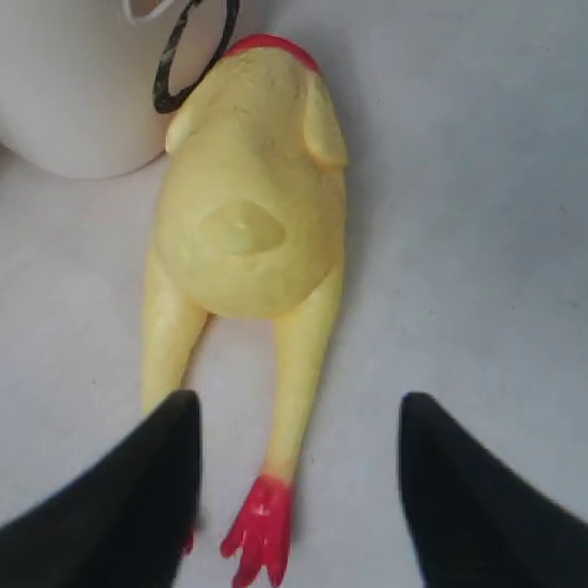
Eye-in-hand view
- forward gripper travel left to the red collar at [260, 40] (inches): 7.5
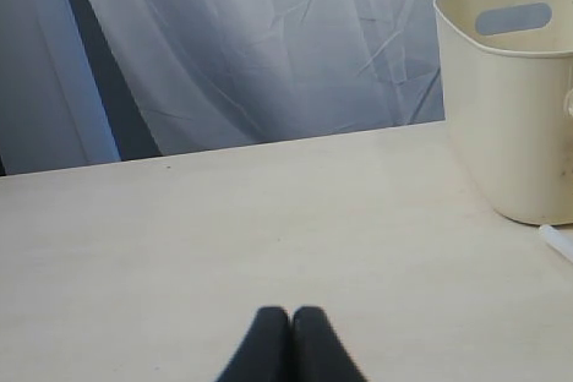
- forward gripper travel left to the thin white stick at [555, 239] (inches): 12.1
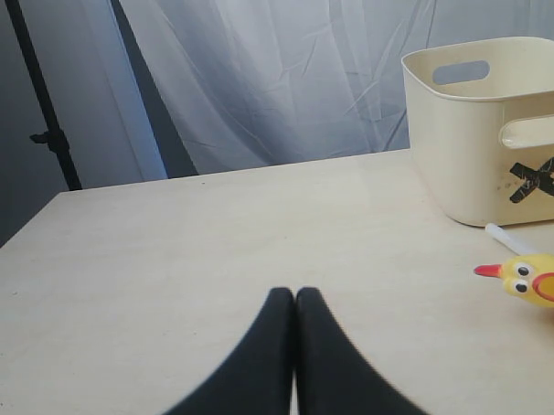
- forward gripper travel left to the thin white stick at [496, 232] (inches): 12.3
